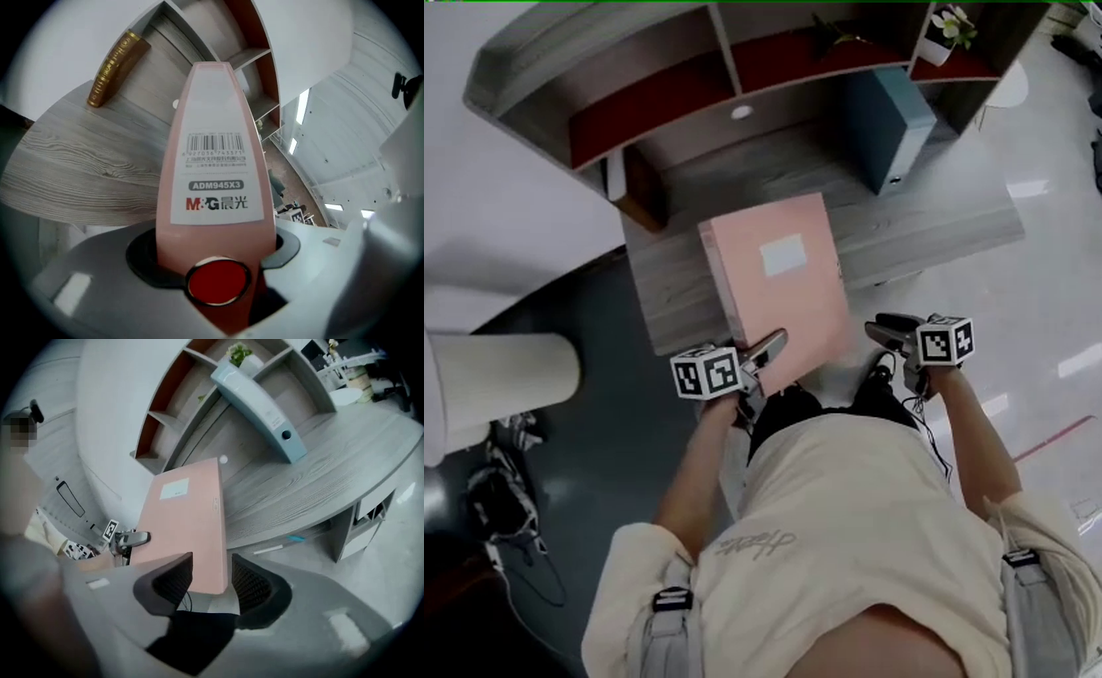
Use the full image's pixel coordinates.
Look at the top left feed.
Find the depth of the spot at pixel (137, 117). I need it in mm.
Its depth is about 299 mm.

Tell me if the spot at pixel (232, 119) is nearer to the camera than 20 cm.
Yep

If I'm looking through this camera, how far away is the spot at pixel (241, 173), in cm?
Maybe 6.4 cm.

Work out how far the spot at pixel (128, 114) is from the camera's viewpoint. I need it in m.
0.262 m, roughly.

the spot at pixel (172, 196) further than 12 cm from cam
Nope

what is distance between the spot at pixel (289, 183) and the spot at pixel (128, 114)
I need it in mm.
Looks like 5220 mm.

